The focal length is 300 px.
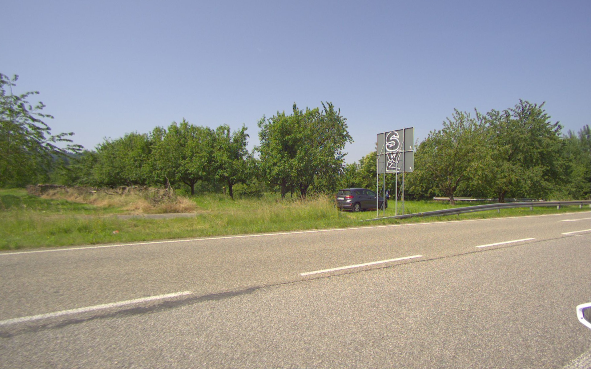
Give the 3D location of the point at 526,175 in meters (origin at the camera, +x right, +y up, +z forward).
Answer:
(20.94, 1.00, 27.75)

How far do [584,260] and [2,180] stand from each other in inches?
847

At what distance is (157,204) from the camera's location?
1541 centimetres

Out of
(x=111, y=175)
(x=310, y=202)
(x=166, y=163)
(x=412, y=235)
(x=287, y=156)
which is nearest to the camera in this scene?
(x=412, y=235)

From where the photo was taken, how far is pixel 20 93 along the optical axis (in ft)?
49.6

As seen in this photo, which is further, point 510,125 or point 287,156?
point 510,125

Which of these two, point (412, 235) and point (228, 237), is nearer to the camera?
point (228, 237)

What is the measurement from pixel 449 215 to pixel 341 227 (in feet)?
23.2

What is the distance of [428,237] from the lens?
8714mm

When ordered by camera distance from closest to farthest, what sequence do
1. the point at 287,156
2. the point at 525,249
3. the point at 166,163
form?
1. the point at 525,249
2. the point at 287,156
3. the point at 166,163

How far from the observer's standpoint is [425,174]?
2869 centimetres

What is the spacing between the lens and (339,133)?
27.6 m

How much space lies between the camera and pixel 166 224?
10.9 meters

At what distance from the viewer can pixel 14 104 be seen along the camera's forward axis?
572 inches

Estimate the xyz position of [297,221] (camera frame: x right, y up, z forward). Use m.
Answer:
(0.00, -1.21, 11.03)

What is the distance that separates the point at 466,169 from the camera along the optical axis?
24.9 metres

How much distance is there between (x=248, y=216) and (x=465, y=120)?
24948 millimetres

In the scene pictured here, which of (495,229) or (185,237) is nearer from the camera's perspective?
(185,237)

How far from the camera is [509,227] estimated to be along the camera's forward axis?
1113 centimetres

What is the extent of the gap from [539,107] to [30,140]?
126ft

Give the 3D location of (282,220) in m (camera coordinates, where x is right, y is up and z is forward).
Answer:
(-0.58, -1.23, 11.42)

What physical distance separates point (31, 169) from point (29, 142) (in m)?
1.30

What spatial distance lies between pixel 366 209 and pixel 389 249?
1240 cm
